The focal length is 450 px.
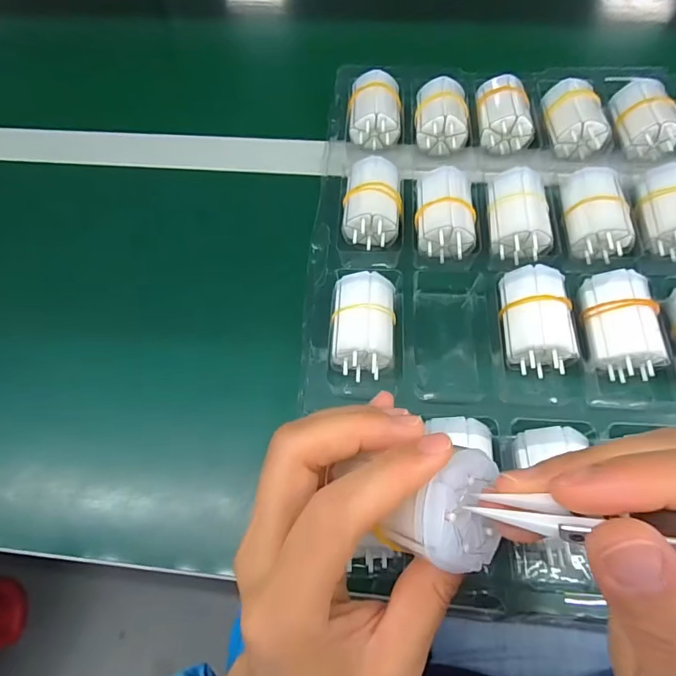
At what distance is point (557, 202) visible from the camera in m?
0.319

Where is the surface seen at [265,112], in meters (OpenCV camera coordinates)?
(-0.235, -0.727, 1.459)

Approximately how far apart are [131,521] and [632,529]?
0.243 meters

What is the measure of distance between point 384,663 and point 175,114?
1466 mm

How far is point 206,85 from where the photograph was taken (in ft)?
4.366

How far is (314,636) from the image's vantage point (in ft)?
0.438

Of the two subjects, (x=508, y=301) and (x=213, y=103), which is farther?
(x=213, y=103)

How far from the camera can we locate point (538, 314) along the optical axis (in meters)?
0.267

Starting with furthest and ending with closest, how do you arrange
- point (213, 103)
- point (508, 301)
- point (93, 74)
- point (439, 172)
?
point (213, 103) > point (93, 74) > point (439, 172) > point (508, 301)

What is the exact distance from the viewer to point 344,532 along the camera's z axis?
0.417 feet

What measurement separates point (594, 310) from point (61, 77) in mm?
1288

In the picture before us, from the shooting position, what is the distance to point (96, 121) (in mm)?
1153

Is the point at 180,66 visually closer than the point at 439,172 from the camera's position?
No

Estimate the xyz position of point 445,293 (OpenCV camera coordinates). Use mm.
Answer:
(76, -32, 318)

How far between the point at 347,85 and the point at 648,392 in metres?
0.322

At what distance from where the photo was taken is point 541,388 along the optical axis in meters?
0.277

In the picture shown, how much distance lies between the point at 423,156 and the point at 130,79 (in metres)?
1.159

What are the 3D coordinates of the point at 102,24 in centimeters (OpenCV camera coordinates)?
(-57.8, -77.1, 111.4)

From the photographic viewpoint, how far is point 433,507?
138mm

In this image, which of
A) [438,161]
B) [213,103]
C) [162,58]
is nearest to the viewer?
[438,161]

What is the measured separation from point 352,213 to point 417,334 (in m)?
0.094

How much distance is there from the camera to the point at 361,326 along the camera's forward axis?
10.63 inches

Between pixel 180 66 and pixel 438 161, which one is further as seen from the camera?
pixel 180 66
